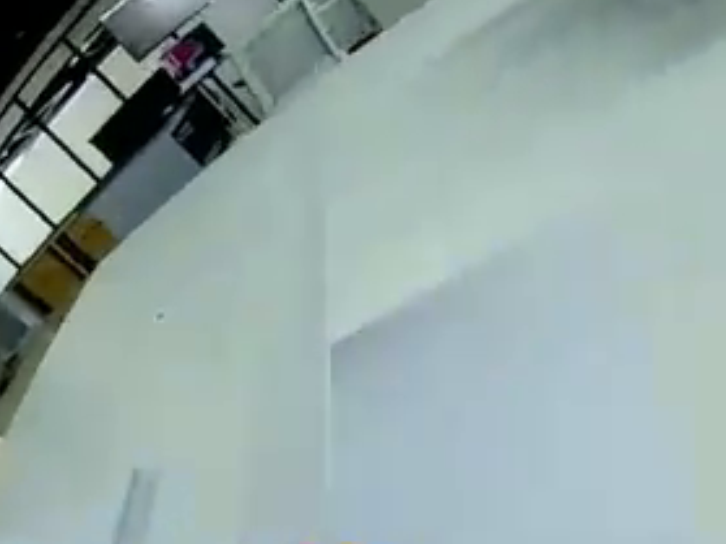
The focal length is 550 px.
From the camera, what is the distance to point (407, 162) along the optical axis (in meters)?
0.483

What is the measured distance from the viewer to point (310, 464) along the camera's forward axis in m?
0.279

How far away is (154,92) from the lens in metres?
5.083

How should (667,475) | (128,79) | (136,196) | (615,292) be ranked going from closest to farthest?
(667,475)
(615,292)
(136,196)
(128,79)

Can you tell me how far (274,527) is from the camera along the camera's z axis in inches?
10.23

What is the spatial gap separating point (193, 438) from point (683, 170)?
1.192 ft

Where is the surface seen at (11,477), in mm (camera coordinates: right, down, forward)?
(-488, 281, 612)

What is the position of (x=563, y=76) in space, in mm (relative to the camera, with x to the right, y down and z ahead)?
(165, -161, 410)

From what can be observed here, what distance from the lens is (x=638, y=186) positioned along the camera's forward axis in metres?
0.268

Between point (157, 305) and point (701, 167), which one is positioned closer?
point (701, 167)

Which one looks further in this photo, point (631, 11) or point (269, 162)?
point (269, 162)

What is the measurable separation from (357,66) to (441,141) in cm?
51.8

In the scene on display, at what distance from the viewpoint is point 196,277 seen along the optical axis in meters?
0.645

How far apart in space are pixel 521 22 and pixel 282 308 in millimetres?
425

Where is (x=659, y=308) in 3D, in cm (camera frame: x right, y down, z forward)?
(12.7, 1.3, 21.0)

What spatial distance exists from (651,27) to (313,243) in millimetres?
352

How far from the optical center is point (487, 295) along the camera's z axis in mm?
288

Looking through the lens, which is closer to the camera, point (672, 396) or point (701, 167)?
point (672, 396)

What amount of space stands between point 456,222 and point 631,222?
128mm

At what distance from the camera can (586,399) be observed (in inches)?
8.02

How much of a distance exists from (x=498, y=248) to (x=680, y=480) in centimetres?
18.0

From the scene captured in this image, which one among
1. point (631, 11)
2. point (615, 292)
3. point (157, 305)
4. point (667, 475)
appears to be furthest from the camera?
point (157, 305)

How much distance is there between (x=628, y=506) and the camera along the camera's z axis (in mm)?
160
